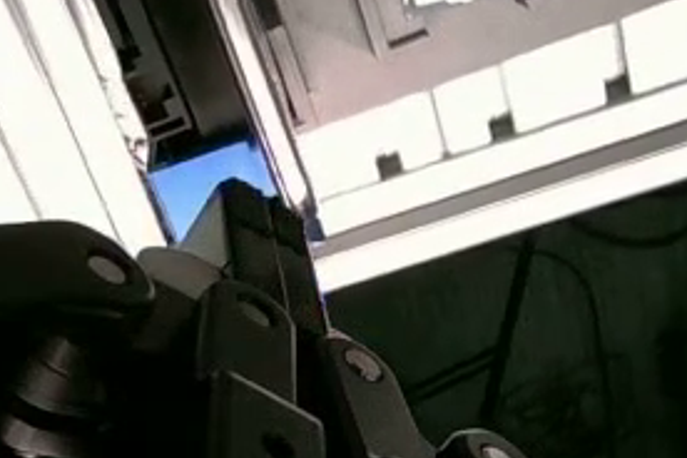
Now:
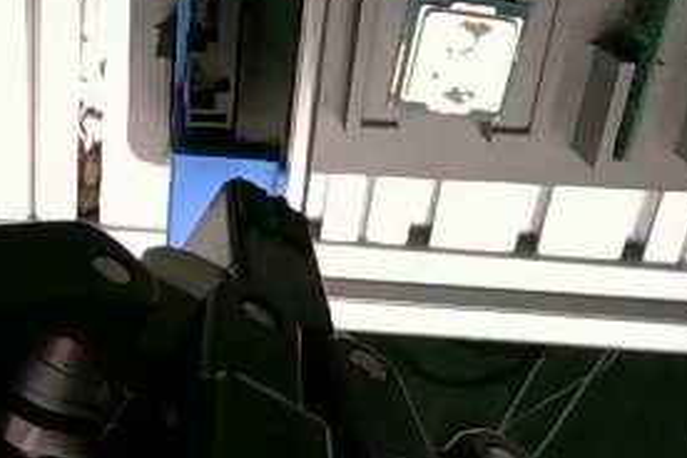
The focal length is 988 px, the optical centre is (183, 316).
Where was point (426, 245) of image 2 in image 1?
[513, 132]
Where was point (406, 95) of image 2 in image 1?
[421, 0]
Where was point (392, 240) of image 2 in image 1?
[476, 142]
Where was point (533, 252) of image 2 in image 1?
[628, 94]
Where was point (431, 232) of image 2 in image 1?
[513, 118]
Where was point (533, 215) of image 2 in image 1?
[617, 56]
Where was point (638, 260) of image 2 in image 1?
out of view
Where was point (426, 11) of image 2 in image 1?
out of view
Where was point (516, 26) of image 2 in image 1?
out of view
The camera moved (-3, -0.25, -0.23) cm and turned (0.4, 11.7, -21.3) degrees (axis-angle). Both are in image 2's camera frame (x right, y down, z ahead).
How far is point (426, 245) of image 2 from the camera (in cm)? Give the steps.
Match in image 1: (513, 132)
Lens distortion: small
Corrected for the turn = (513, 132) rotated by (-0.4, -11.7, 21.3) degrees = (344, 238)
Disparity in x = 344 - 426 = -82 px
Pixels from centre = 344 - 183 = 161 px
Depth = (focal length * move right - pixels from centre * move ahead) / disparity = (988 * (-3) - 161 * (-0.23)) / (-82) = (-2964 - (-37.03)) / (-82) = -2926.97 / (-82) = 35.7 cm
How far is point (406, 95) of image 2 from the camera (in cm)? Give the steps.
Match in image 1: (421, 0)
Lens distortion: small
Corrected for the turn = (421, 0) rotated by (-0.4, -11.7, 21.3) degrees = (311, 87)
Disparity in x = 311 - 406 = -95 px
Pixels from centre = 311 - 183 = 128 px
Depth = (focal length * move right - pixels from centre * move ahead) / disparity = (988 * (-3) - 128 * (-0.23)) / (-95) = (-2964 - (-29.44)) / (-95) = -2934.56 / (-95) = 30.9 cm
